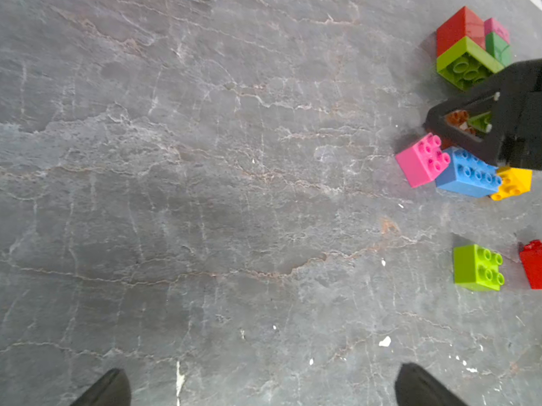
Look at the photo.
In a horizontally flipped copy of this image, which side of the yellow brick located at (516, 185) would the pink square brick located at (423, 160) be on, right or left?
Right

To centre the pink square brick located at (423, 160) in a zoomed-in view, which direction should the view window pan, right or left?
Right

